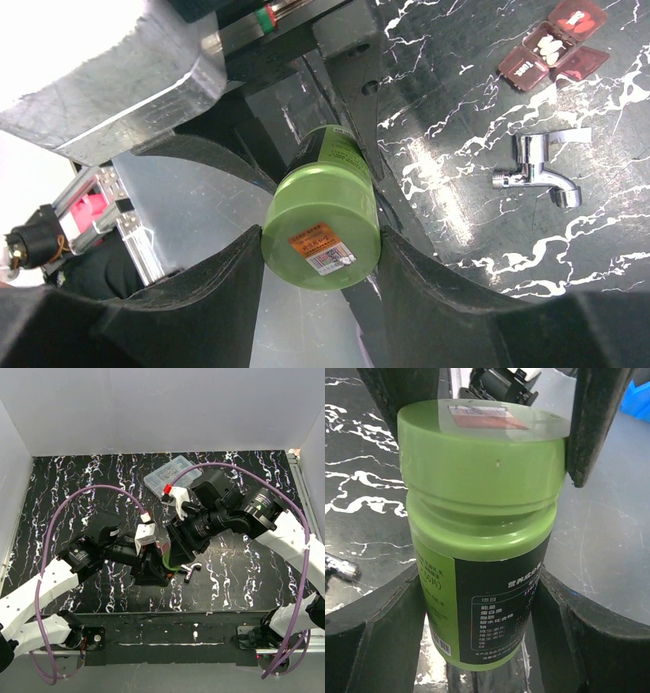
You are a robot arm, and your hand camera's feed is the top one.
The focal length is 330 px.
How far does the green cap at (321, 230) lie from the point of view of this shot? approx. 131 mm
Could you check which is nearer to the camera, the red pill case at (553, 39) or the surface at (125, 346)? the surface at (125, 346)
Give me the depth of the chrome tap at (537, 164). approx. 333 mm
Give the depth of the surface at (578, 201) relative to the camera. approx. 326 mm
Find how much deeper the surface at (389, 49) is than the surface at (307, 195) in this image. approx. 272 mm
